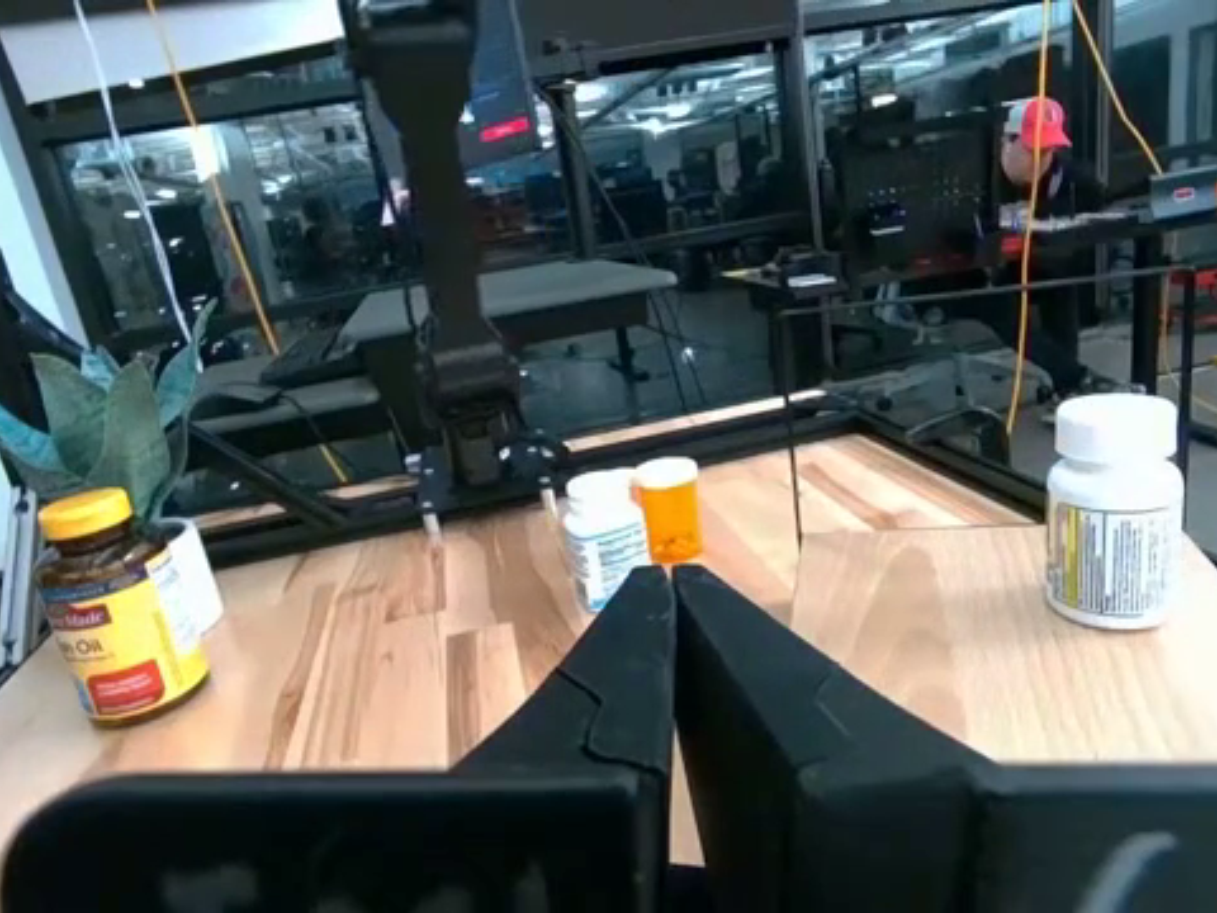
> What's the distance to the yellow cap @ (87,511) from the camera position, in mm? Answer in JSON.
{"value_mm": 462}
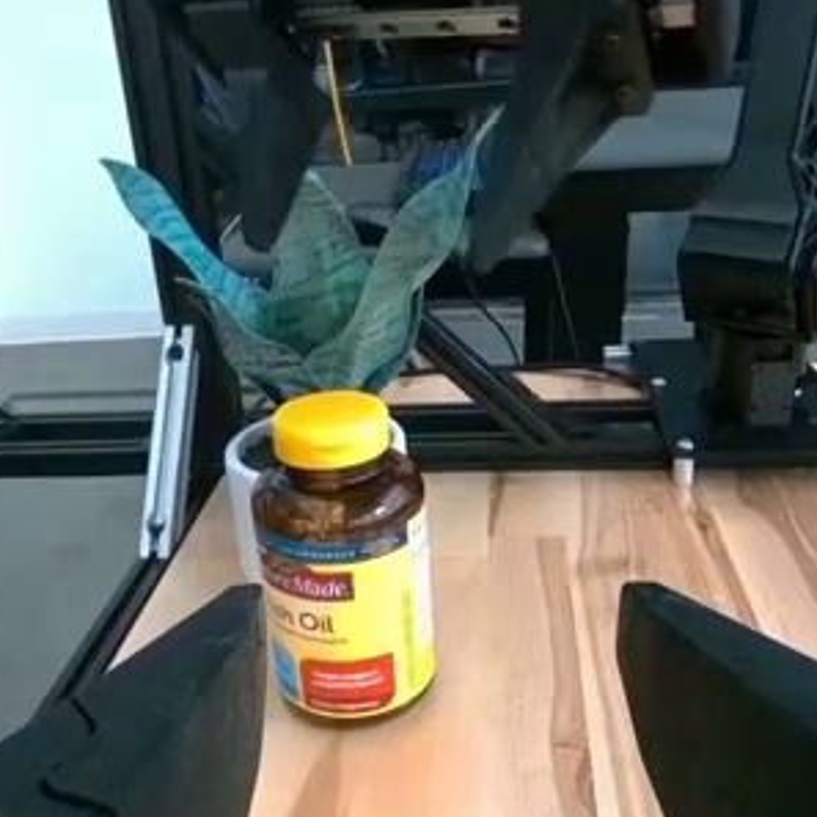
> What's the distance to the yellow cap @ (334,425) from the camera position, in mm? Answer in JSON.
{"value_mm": 337}
